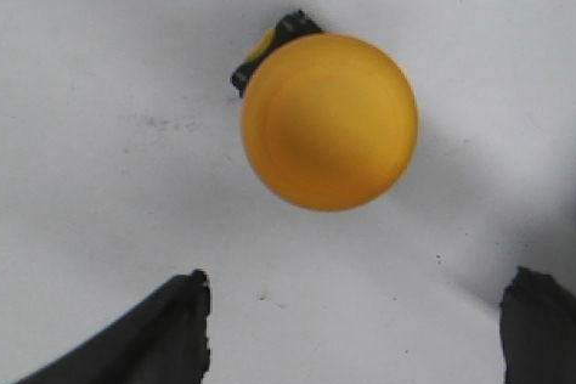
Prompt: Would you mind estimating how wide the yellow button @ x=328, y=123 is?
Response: 3.8 cm

